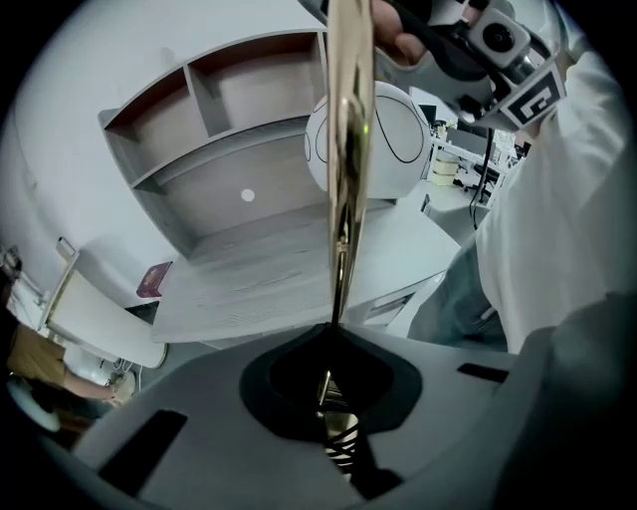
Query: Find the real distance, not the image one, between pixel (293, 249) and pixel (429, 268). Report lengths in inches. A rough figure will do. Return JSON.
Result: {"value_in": 16}
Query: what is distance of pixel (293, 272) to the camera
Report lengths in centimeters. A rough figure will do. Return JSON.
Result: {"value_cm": 40}
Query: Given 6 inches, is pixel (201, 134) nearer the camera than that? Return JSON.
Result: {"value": false}
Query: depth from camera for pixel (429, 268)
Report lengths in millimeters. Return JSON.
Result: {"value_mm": 363}
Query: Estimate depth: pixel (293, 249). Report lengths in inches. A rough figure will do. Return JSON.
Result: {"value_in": 18}
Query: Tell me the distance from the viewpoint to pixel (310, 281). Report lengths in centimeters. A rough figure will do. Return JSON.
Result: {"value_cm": 38}
